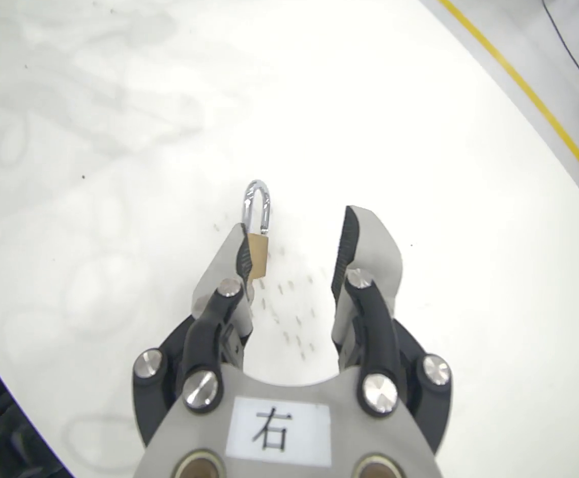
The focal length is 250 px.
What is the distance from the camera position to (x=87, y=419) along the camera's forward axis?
173 millimetres

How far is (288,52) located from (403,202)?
201 millimetres

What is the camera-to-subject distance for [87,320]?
183 mm

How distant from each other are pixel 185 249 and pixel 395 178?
209mm

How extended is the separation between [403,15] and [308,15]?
0.129 metres

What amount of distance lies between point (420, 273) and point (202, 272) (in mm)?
197

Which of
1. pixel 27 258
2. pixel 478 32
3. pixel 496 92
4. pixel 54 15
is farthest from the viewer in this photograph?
pixel 478 32

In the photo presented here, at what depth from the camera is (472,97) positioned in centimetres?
27.6

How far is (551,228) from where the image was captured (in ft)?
0.864

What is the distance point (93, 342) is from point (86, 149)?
16.6 centimetres

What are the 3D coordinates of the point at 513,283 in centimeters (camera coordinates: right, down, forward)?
(23.2, 4.6, 24.4)

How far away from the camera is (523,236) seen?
25.5 centimetres

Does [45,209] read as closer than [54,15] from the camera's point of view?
Yes

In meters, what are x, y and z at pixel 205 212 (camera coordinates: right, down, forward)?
(-0.071, -0.024, 0.206)

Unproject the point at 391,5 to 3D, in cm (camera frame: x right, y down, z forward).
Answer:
(13.3, -30.0, 27.9)

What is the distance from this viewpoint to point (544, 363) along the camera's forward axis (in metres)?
0.237

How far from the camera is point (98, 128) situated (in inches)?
8.02

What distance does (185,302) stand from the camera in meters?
0.194

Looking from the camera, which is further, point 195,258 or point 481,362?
point 481,362

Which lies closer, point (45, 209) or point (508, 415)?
point (45, 209)

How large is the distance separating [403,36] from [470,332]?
34.2cm

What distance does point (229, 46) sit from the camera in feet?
0.772

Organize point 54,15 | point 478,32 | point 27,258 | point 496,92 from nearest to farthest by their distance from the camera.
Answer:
point 27,258, point 54,15, point 496,92, point 478,32
